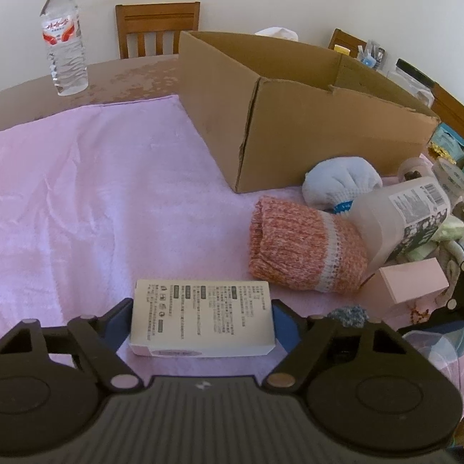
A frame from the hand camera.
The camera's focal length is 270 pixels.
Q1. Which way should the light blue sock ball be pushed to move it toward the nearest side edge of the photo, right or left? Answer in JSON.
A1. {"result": "right"}

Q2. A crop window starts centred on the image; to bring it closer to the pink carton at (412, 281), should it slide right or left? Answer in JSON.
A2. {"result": "right"}

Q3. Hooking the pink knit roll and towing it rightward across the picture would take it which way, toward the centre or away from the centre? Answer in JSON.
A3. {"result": "away from the centre"}

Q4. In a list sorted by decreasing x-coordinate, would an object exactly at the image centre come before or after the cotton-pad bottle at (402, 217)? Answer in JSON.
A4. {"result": "after"}

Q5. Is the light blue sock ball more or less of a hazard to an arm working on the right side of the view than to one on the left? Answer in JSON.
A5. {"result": "more"}

